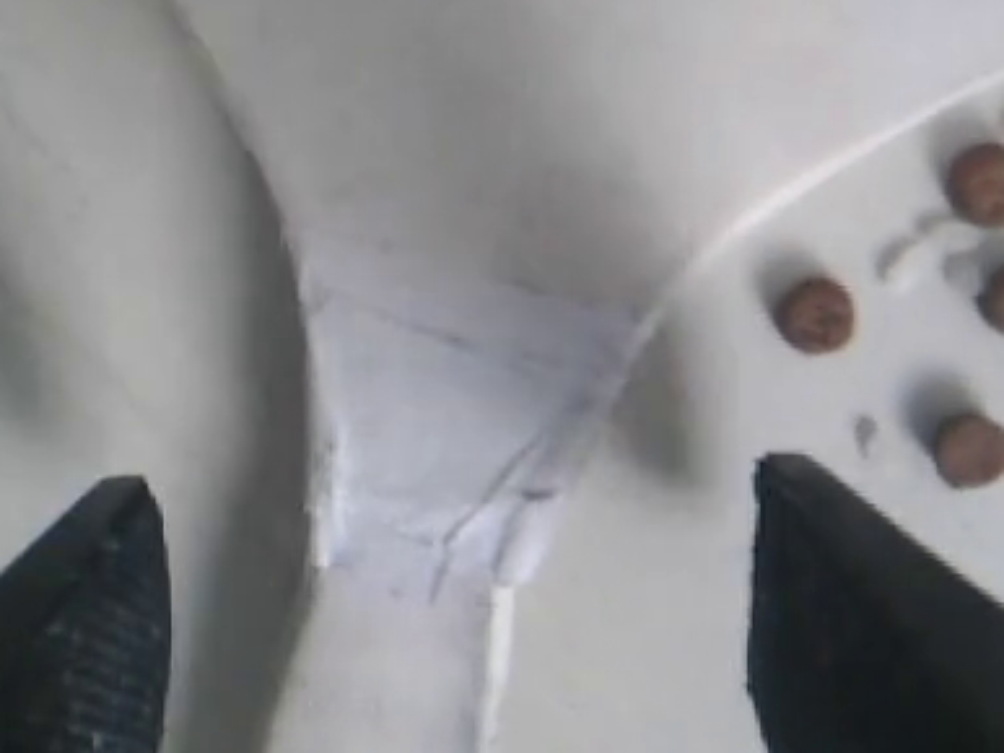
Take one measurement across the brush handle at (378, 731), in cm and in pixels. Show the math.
True span ≈ 2.2 cm
Edge pixels: (275, 716), (488, 748)
Span in pixels = sqrt((488 - 275)^2 + (748 - 716)^2) = 215 px
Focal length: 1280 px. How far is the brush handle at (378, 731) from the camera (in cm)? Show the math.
Depth = focal length * true span / span in pixels = 1280 * 2.2 / 215 = 13.1 cm
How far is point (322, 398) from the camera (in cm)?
12.0
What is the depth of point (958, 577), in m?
0.093
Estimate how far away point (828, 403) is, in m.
0.128
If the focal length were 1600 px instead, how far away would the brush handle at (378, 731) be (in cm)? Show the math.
Depth = focal length * true span / span in pixels = 1600 * 2.2 / 215 = 16.4 cm
